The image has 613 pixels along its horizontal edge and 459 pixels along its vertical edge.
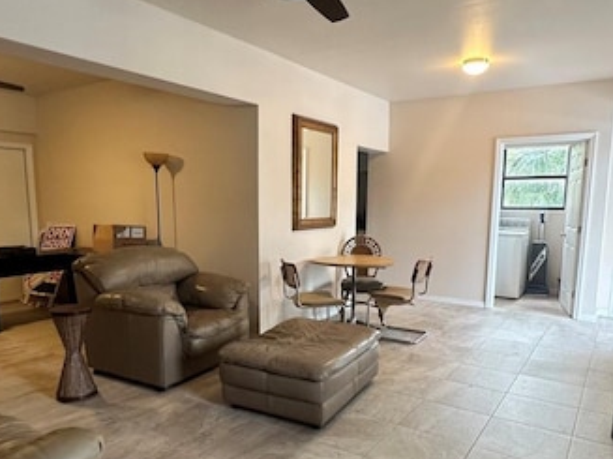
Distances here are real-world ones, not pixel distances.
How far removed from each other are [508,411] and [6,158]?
6478mm

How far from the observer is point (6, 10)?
2646mm

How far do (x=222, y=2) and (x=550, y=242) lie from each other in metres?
6.14

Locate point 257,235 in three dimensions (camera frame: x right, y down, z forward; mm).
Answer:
(-456, 82, 4366)

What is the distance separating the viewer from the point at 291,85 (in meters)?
4.78

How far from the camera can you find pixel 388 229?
6.67 meters

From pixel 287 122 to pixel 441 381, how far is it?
9.22ft

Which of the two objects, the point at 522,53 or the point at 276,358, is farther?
the point at 522,53

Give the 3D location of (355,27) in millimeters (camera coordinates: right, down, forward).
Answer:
(374, -1523, 3771)

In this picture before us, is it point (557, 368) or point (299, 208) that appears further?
point (299, 208)

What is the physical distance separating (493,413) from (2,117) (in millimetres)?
6424

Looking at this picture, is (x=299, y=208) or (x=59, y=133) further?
(x=59, y=133)

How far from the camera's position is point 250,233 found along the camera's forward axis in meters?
4.41

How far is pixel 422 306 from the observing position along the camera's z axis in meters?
6.05

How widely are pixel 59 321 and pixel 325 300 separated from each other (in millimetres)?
2329

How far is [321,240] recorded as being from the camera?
5.42 meters

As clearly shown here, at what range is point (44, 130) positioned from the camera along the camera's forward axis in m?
6.22

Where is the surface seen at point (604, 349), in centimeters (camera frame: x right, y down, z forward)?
(279, 115, 428)

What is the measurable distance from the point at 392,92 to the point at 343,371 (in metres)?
4.18

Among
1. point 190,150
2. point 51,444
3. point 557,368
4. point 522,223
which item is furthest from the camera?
point 522,223

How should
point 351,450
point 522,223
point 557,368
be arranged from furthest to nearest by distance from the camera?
point 522,223, point 557,368, point 351,450

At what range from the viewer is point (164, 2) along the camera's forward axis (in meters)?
3.37

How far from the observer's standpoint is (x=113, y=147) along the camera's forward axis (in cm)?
539
